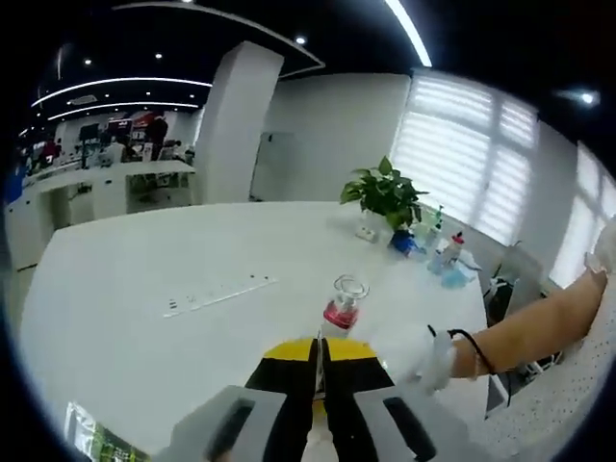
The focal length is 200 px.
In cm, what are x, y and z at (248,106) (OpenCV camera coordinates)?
(-85.5, -171.4, 202.1)

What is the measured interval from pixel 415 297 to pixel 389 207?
434 mm

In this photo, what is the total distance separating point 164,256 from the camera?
0.405 m

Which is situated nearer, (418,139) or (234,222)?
(234,222)

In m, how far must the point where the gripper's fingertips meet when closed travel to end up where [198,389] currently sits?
0.217

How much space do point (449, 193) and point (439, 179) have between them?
7.32 inches

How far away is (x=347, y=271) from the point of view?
58.5 cm

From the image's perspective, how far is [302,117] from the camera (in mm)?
2592

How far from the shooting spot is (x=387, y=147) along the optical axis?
205.3 cm

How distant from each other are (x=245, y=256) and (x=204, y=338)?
0.285 m

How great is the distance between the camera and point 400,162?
2.025 m

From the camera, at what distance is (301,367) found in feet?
0.263

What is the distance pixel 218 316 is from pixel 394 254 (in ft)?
2.330

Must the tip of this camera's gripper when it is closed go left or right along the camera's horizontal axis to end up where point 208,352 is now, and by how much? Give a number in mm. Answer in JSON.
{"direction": "left", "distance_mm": 161}

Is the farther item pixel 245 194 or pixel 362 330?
pixel 245 194

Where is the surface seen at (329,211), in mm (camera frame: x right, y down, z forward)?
(75, -192, 1209)

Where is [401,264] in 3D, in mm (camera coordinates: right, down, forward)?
(328, 81, 740)

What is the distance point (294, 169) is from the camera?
2831 mm

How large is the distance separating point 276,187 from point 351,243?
8.394ft

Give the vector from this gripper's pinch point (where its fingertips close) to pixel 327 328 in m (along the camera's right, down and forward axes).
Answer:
(0.015, 0.050, 0.101)

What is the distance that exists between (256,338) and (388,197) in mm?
749

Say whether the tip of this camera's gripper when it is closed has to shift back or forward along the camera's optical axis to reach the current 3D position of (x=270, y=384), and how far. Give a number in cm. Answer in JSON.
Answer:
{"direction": "back", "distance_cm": 5.9}

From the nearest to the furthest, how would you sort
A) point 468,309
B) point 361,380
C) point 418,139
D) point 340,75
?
point 361,380 < point 468,309 < point 418,139 < point 340,75

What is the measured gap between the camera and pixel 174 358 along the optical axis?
206mm

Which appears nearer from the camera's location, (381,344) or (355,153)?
(381,344)

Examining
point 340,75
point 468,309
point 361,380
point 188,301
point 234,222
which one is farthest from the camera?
point 340,75

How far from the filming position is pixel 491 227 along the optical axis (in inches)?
60.86
